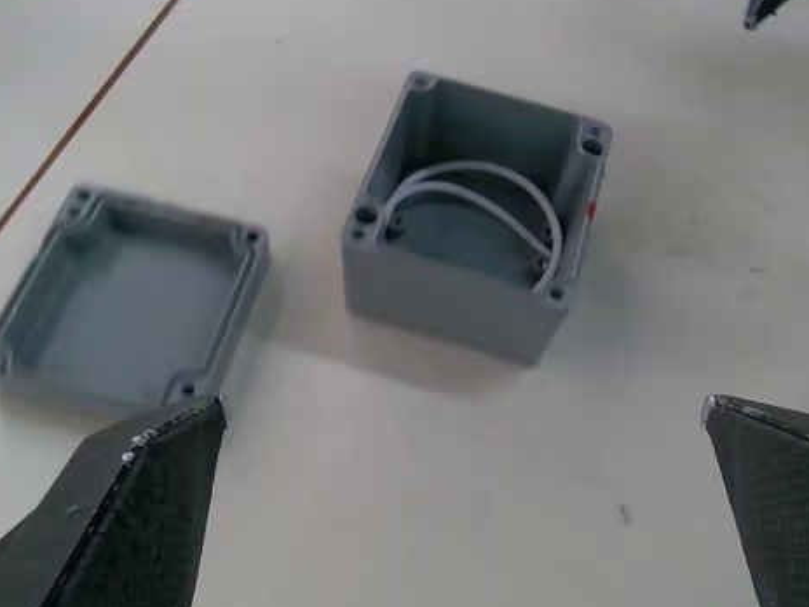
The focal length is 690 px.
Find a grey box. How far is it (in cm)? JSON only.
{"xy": [445, 272], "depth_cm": 20.0}
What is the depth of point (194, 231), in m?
0.234
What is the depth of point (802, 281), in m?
0.258
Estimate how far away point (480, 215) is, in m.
0.247
